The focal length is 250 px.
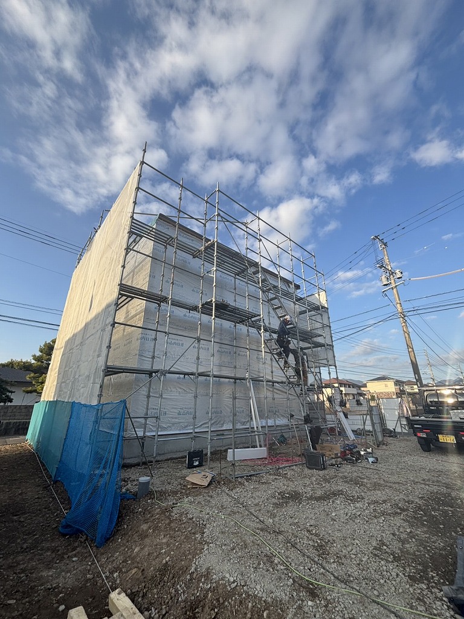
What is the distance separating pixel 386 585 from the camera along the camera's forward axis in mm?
2607

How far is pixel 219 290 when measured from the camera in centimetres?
1205

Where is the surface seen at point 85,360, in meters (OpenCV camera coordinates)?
(-5.48, 1.91, 9.38)

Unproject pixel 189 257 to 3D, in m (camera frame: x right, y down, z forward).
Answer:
(-1.93, -2.37, 11.37)

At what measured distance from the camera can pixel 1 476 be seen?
7.17 meters

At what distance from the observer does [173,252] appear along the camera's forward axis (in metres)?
10.9

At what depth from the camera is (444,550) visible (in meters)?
3.18

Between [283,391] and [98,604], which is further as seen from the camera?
[283,391]

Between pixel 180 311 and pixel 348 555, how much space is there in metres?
8.33

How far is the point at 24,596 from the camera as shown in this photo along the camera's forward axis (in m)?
2.69

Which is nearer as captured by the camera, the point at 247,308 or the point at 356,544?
the point at 356,544

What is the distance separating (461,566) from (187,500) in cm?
405

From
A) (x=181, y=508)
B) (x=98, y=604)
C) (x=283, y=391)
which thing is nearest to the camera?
(x=98, y=604)

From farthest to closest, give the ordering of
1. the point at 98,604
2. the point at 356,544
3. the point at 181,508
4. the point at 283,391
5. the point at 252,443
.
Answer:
the point at 283,391 → the point at 252,443 → the point at 181,508 → the point at 356,544 → the point at 98,604

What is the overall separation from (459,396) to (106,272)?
633 inches

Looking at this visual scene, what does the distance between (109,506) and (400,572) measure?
12.8 ft

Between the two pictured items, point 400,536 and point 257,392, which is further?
point 257,392

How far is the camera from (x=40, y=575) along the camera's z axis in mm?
3035

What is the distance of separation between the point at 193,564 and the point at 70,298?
59.5 ft

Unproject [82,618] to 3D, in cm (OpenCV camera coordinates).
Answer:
(-132, 271, 220)

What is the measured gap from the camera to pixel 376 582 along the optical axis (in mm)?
2646

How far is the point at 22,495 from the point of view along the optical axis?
5.73 meters

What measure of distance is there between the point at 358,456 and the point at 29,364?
25.9 metres
